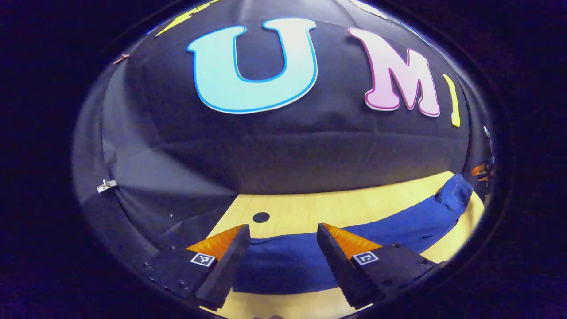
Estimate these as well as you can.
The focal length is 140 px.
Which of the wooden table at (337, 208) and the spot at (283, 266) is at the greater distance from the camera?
the wooden table
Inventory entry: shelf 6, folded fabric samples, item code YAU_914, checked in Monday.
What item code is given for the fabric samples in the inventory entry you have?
YAU_914
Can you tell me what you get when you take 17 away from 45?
Taking 17 away from 45 leaves 28.
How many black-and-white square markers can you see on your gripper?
Two
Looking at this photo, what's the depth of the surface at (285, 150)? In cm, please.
37.4cm
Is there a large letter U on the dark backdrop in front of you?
Yes, there is
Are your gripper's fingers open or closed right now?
Open
